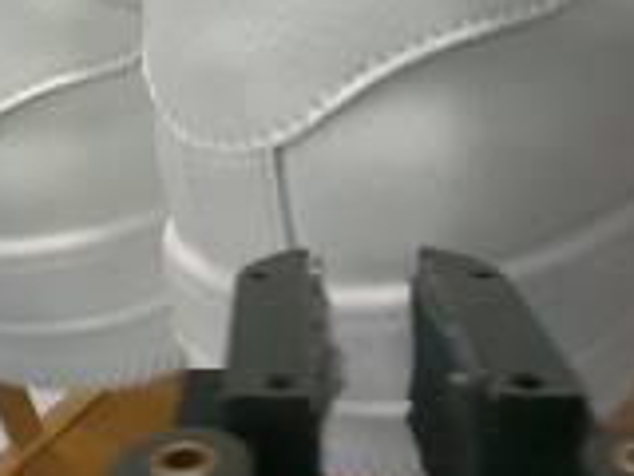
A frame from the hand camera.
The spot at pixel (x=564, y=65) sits 13 cm from the camera.
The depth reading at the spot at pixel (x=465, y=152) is 13 cm.
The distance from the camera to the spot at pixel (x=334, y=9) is 13 cm.
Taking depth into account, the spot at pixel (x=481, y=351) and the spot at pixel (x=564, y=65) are 7 cm apart.
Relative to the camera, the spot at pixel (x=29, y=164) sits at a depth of 20 cm.
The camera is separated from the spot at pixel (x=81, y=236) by 20 cm.
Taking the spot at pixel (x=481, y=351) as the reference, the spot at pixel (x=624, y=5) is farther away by 5 cm.
